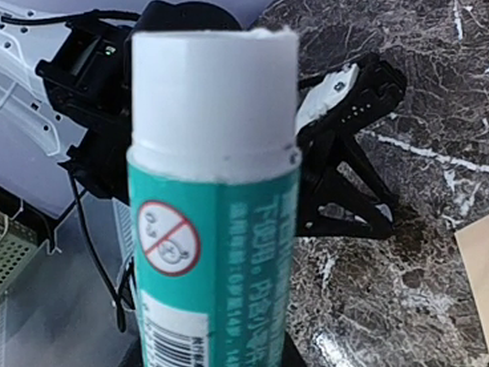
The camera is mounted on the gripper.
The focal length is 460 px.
### Does the small white cap surpass 0.9 centimeters in width?
yep

### Checking: how far is the teal-and-white glue stick from my camera right now? Round it.
The teal-and-white glue stick sits about 5 centimeters away.

